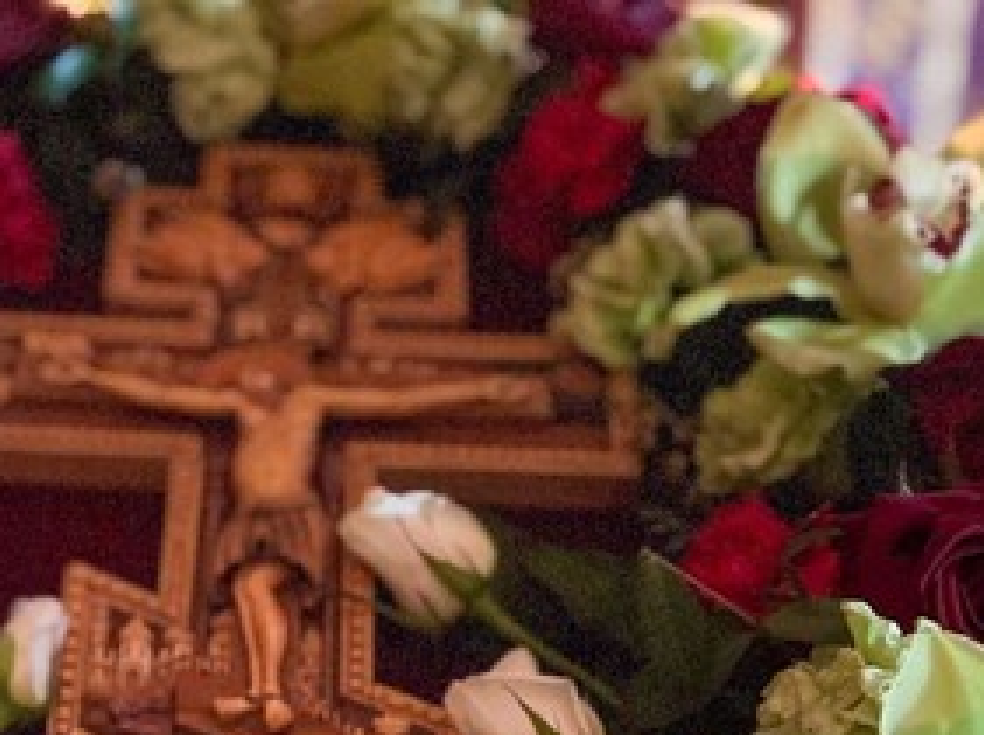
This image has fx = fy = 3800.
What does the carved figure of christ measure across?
134 millimetres.
